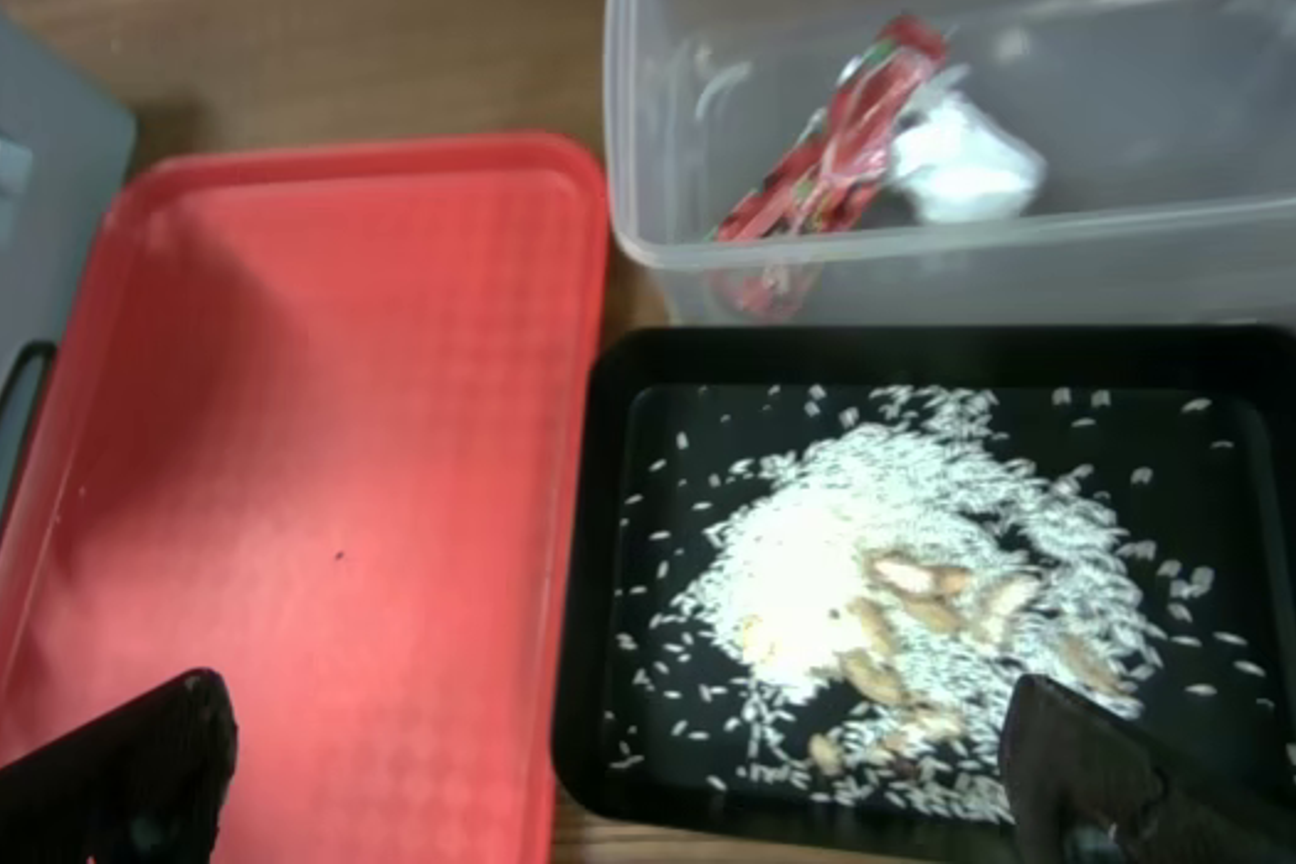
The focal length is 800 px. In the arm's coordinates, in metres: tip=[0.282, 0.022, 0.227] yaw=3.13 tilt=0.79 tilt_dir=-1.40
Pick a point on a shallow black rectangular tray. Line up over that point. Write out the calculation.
Shallow black rectangular tray: at (1275, 517)
Spot straight below the gripper: (727, 710)
Error right in the picture ≈ 0.203 m
Error up in the picture ≈ 0.068 m
Picture right, in the arm's axes = (cos(yaw), sin(yaw)) = (cos(3.13), sin(3.13)) = (-1.000, 0.012)
Picture up, in the arm's axes = (-sin(yaw), cos(yaw)) = (-0.012, -1.000)
Move = error right × picture right + error up × picture up = 0.203 × (-1.000, 0.012) + 0.068 × (-0.012, -1.000) = (-0.204, -0.066) m
Goal = tip + move = (0.282, 0.022) + (-0.204, -0.066) = (0.078, -0.044) m
Distance to move = √((-0.204)² + (-0.066)²) = 0.214 m
Already lined up (within 0.02 m)? 0.214 ≥ 0.02, so no
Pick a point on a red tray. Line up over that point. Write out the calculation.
Red tray: at (287, 522)
Spot straight below the gripper: (727, 710)
Error right in the picture ≈ -0.204 m
Error up in the picture ≈ 0.082 m
Picture right, in the arm's axes = (cos(yaw), sin(yaw)) = (cos(3.13), sin(3.13)) = (-1.000, 0.012)
Picture up, in the arm's axes = (-sin(yaw), cos(yaw)) = (-0.012, -1.000)
Move = error right × picture right + error up × picture up = -0.204 × (-1.000, 0.012) + 0.082 × (-0.012, -1.000) = (0.203, -0.084) m
Goal = tip + move = (0.282, 0.022) + (0.203, -0.084) = (0.485, -0.062) m
Distance to move = √(0.203² + (-0.084)²) = 0.220 m
Already lined up (within 0.02 m)? 0.220 ≥ 0.02, so no
